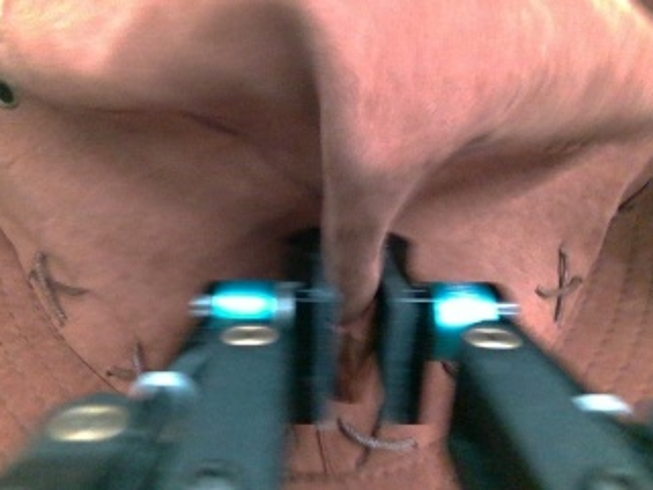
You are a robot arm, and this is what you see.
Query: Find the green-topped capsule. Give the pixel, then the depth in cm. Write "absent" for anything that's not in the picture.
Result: absent
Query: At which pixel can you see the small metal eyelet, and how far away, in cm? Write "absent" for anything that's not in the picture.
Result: (3, 94), 10.3 centimetres
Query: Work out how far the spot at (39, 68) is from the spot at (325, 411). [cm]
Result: 9.1 centimetres
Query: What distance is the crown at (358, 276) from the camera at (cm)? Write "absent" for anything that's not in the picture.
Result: 9.1 centimetres
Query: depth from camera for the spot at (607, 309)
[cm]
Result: 17.7 centimetres
